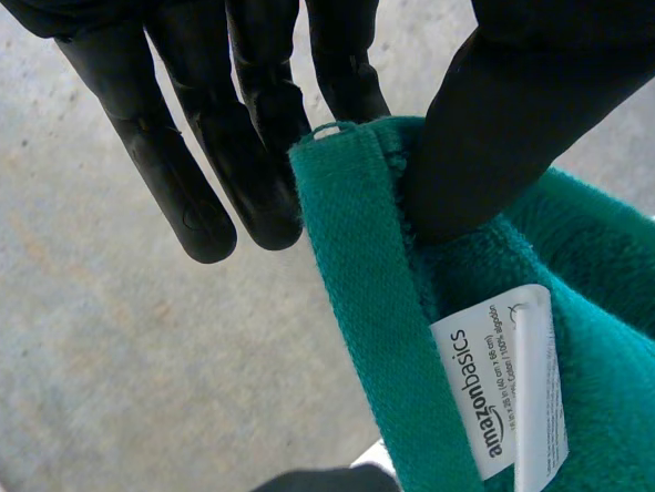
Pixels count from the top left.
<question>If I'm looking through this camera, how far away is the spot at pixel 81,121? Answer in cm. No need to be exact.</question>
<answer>approx. 68 cm</answer>
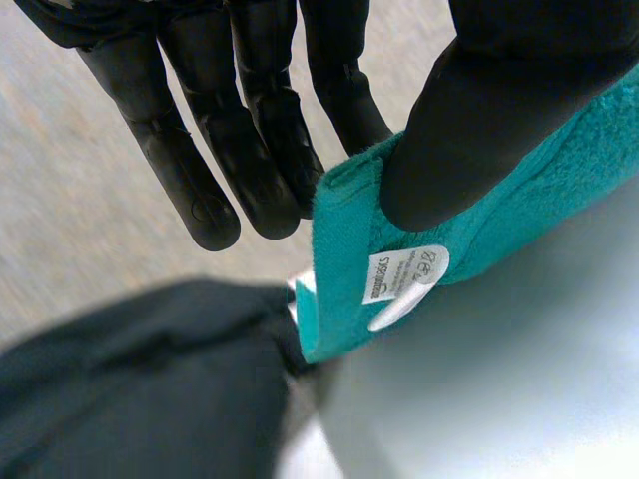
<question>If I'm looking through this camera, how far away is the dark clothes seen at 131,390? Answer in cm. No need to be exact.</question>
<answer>approx. 36 cm</answer>
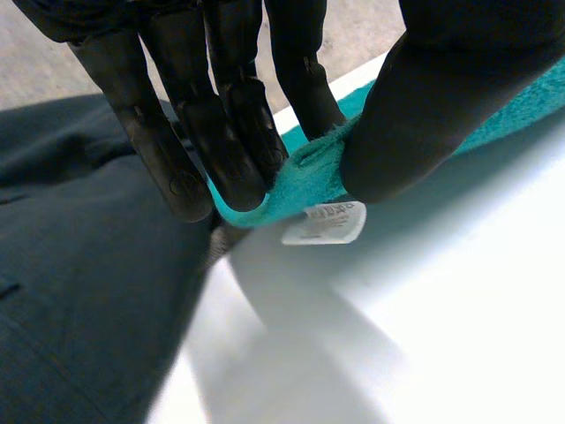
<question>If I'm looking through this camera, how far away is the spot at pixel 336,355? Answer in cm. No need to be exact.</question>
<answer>approx. 17 cm</answer>
